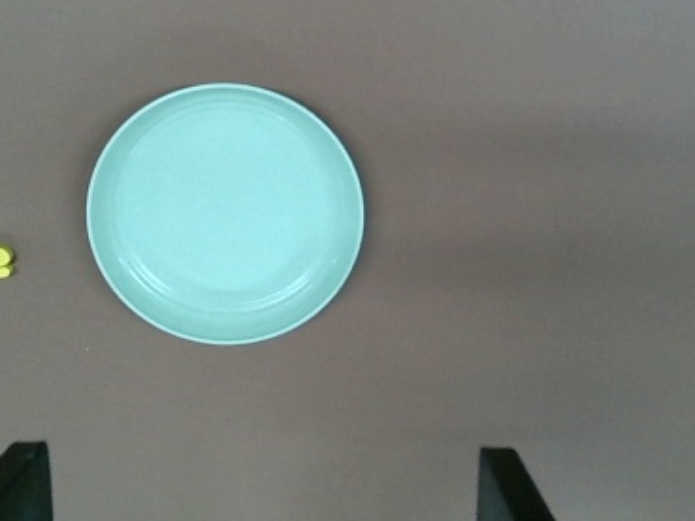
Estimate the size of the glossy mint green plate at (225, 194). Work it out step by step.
True size ≈ 19.7 cm
Opposite edges: (87, 214), (362, 214)
Apparent size = 362 - 87 = 275 px
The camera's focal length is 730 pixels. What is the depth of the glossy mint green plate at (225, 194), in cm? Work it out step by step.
Distance from the camera = focal length * true size / apparent size = 730 * 19.7 / 275 = 52.3 cm
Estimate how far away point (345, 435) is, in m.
0.616
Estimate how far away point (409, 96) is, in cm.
52.8
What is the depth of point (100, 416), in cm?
59.8
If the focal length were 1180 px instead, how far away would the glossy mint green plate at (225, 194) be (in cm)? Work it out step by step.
Distance from the camera = focal length * true size / apparent size = 1180 * 19.7 / 275 = 84.5 cm
